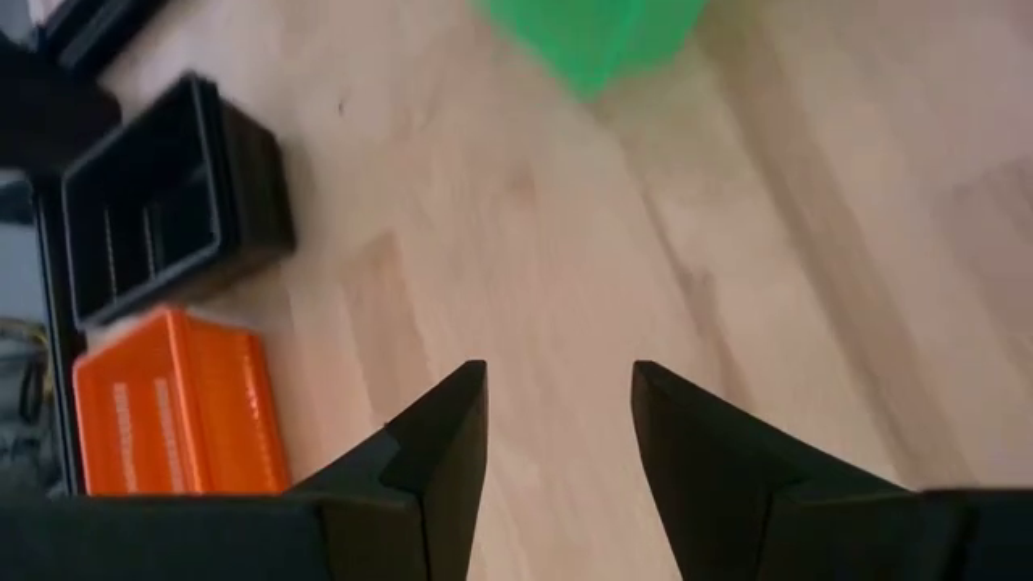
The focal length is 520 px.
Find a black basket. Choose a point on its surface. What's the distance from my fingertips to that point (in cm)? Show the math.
Where the fingertips would meet: pixel (569, 386), depth ≈ 11.0 cm
Black basket: pixel (178, 208), depth ≈ 38.3 cm
Ahead = object depth - fingertip depth = 38.3 - 11.0 = 27.3 cm
Right of the fingertips ≈ -26.3 cm
Down from the fingertips ≈ -8.3 cm
Distance = sqrt(ahead^2 + right^2 + down^2) = sqrt(27.3^2 + (-26.3)^2 + (-8.3)^2) = 38.8 cm
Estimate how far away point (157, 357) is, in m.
0.341
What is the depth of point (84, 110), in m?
0.419
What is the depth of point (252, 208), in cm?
30.3
